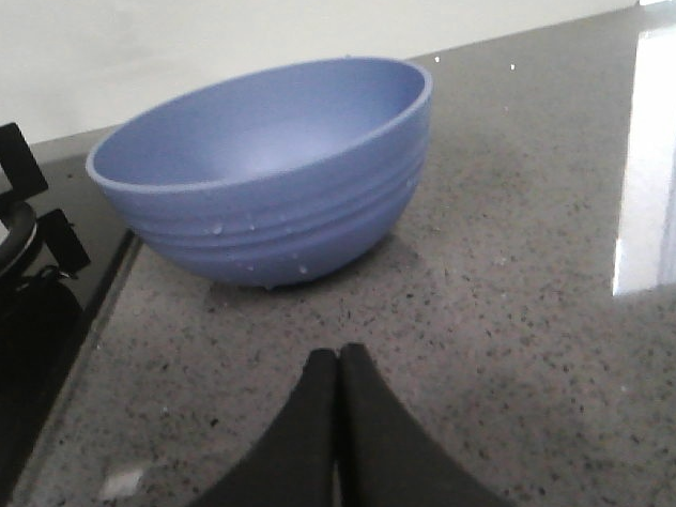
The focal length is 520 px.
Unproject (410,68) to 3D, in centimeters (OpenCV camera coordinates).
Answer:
(3.3, -8.6, 24.2)

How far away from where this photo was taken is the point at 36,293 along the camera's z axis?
27.1 cm

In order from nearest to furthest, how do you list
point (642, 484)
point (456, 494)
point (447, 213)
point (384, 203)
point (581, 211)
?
point (456, 494), point (642, 484), point (384, 203), point (581, 211), point (447, 213)

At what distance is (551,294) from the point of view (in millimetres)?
201

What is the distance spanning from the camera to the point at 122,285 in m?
0.272

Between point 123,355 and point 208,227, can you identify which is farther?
point 123,355

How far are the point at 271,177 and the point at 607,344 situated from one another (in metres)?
0.124

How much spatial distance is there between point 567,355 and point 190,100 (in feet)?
0.725

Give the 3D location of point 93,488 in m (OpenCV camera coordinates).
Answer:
(-0.077, 0.074, 0.168)

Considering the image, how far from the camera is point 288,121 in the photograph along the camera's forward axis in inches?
12.10

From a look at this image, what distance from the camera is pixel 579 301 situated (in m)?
0.195

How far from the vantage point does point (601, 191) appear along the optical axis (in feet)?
0.834

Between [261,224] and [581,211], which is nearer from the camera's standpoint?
[261,224]

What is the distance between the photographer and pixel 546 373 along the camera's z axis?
17.0 centimetres

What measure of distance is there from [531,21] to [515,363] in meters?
0.474

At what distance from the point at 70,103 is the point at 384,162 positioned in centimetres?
46.3

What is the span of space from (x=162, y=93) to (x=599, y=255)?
45.8 cm

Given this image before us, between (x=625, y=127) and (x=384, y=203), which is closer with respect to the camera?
(x=384, y=203)

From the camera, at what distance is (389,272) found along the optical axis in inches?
9.18

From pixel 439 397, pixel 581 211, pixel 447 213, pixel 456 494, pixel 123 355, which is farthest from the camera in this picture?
pixel 447 213

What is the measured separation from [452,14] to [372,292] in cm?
40.7

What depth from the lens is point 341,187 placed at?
0.584 feet

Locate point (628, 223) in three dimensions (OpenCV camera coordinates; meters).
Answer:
(0.127, -0.013, 0.229)
